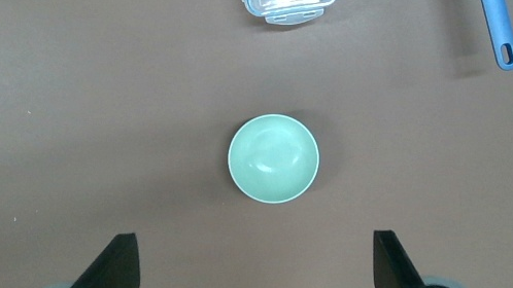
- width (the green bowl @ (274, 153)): 13.6 centimetres
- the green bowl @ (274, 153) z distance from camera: 62.9 centimetres
